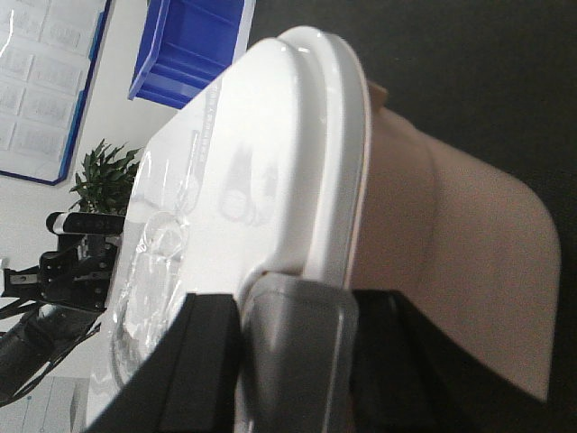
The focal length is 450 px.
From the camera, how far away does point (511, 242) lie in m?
0.163

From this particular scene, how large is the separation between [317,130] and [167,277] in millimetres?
99

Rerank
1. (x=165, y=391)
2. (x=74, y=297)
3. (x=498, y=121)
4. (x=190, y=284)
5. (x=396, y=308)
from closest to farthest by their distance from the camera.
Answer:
(x=165, y=391) < (x=396, y=308) < (x=190, y=284) < (x=498, y=121) < (x=74, y=297)

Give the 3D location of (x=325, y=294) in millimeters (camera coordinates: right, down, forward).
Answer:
(7, 19, 92)

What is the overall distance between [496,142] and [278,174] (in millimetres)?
197

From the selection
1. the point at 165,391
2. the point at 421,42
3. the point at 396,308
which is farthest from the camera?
the point at 421,42

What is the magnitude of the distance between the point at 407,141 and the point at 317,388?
72 millimetres

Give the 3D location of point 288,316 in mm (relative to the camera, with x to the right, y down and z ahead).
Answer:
(0, 23, 90)

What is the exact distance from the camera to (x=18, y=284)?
1.443ft

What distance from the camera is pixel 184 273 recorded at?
162 millimetres

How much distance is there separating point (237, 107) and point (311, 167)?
51 mm

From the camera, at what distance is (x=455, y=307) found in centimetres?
14.4

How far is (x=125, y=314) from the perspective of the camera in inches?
8.36

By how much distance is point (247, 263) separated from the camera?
0.117 meters

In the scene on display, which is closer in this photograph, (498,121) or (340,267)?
(340,267)

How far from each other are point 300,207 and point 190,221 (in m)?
0.072

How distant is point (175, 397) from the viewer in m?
0.070

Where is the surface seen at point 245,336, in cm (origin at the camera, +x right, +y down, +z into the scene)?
(-0.9, 3.0, 10.0)

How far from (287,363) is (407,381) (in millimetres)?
24

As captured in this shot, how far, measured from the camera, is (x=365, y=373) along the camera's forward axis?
8.0 centimetres

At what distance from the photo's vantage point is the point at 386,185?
0.116 meters

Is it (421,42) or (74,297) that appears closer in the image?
(421,42)

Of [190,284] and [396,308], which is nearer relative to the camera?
[396,308]
